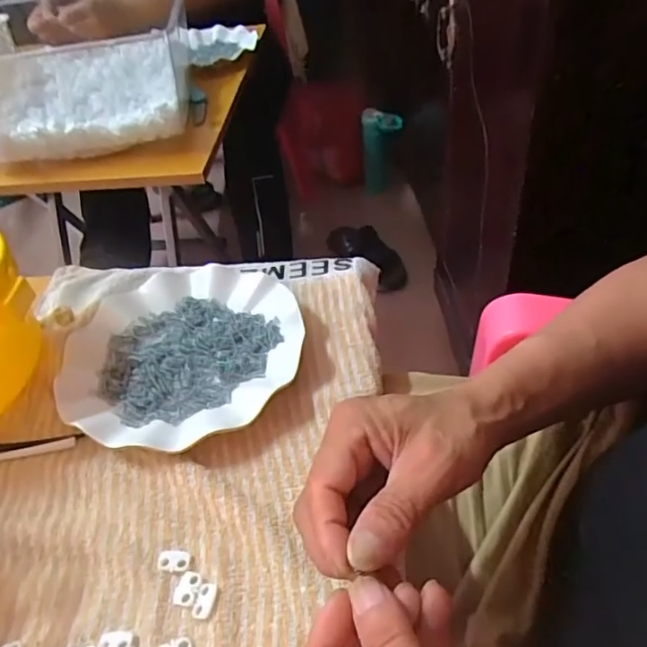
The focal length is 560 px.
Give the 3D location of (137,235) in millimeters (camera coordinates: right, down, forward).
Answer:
(-410, -194, 1237)

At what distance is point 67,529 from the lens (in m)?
0.349

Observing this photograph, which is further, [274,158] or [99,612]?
[274,158]

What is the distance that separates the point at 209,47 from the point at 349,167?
1.410 feet

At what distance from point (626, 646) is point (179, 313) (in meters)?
0.379

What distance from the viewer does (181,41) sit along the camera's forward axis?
1002 mm

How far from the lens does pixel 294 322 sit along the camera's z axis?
0.440m

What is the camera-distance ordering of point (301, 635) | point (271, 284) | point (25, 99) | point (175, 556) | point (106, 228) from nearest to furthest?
point (301, 635)
point (175, 556)
point (271, 284)
point (25, 99)
point (106, 228)

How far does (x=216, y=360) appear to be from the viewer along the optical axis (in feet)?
1.421

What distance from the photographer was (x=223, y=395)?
412mm

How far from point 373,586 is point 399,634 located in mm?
26

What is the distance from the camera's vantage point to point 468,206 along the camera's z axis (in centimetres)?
132.7

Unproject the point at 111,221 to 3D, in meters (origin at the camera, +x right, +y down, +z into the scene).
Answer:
(-0.453, -0.217, 1.199)

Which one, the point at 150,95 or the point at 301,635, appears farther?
the point at 150,95

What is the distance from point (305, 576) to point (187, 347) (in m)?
0.204

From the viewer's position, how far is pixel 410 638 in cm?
22.3

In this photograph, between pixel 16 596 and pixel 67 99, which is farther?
pixel 67 99

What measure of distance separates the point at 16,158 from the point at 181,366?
1.561ft

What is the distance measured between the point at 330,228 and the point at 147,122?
0.751 metres

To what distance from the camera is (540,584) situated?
34.1 cm

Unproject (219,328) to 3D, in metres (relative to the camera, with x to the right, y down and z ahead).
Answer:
(-0.084, 0.004, 0.453)

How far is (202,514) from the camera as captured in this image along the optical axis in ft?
1.150

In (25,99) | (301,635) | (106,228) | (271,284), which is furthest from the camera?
(106,228)
